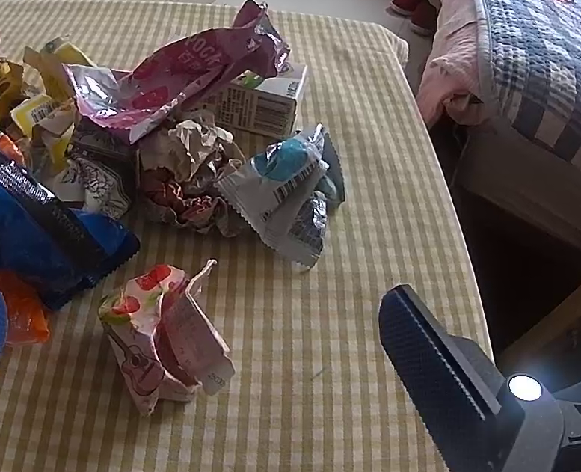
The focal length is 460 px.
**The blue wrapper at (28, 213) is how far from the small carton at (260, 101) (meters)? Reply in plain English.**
About 0.188 m.

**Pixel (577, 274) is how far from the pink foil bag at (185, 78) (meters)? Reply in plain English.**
About 0.533 m.

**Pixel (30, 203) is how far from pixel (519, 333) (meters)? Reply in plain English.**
About 0.628 m.

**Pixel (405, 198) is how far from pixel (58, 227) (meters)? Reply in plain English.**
About 0.226 m.

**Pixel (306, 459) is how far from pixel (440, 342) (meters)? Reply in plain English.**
About 0.141 m.

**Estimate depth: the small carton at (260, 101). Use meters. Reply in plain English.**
Its depth is about 0.304 m.

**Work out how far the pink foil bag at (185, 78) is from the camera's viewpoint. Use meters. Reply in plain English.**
Looks like 0.271 m.

